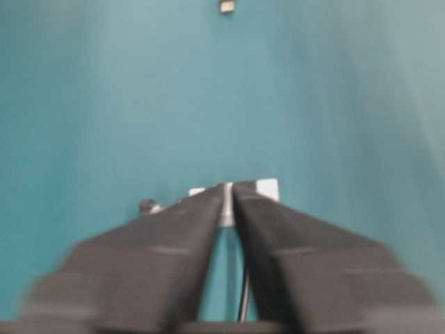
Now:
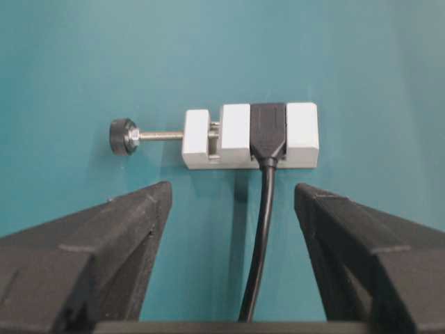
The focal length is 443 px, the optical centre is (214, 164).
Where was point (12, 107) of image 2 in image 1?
[65, 192]
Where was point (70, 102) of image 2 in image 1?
[106, 186]
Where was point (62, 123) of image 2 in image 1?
[102, 202]
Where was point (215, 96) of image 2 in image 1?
[209, 175]
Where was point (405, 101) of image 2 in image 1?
[338, 171]
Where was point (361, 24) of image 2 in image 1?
[307, 115]
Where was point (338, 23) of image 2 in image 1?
[291, 115]
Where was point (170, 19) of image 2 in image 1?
[171, 118]
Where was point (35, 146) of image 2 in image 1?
[85, 220]
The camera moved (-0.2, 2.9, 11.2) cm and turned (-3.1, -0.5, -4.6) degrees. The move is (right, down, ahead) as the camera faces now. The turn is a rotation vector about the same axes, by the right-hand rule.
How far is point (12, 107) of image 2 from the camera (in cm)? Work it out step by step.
Same point in image 1: (65, 192)
Lens distortion: small
Without the rotation = (65, 192) rotated by (3.1, 0.5, 4.6) degrees = (69, 156)
Parallax in x = 69 - 12 = 57 px
Pixels from centre = 69 - 214 = -145 px
Depth = (focal length * move right - pixels from centre * move ahead) / parallax = (443 * (-0.2) - (-145) * 11.2) / 57 = (-88.6 - (-1624)) / 57 = 1535.4 / 57 = 26.9 cm
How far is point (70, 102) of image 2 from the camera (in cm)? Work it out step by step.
Same point in image 1: (106, 186)
Lens distortion: small
Without the rotation = (106, 186) rotated by (3.1, 0.5, 4.6) degrees = (110, 153)
Parallax in y = 153 - 102 = 51 px
Pixels from centre = 153 - 164 = -11 px
Depth = (focal length * move down - pixels from centre * move ahead) / parallax = (443 * 2.9 - (-11) * 11.2) / 51 = (1284.7 - (-123.2)) / 51 = 1407.9 / 51 = 27.6 cm
